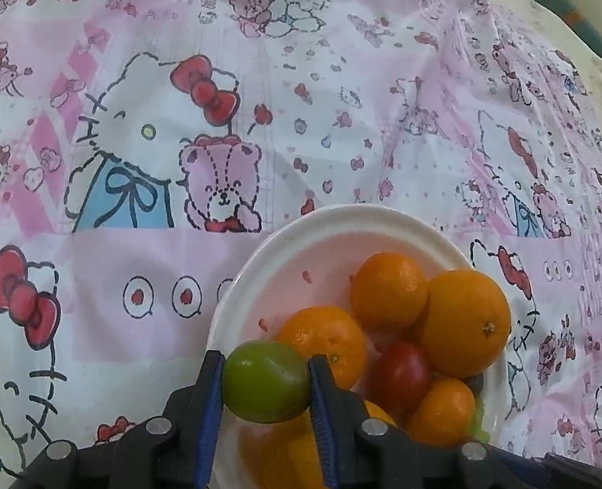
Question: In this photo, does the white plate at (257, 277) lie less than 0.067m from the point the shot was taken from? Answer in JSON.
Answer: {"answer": false}

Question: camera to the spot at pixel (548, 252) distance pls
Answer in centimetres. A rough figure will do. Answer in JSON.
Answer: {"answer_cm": 26}

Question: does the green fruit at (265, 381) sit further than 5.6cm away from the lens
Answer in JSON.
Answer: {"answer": true}

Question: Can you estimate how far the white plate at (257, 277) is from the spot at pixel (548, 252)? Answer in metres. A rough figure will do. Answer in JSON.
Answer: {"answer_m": 0.29}

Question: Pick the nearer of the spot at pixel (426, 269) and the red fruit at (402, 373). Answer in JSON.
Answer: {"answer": "red fruit at (402, 373)"}

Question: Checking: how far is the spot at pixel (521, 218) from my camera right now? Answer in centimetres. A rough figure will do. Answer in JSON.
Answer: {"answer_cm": 26}

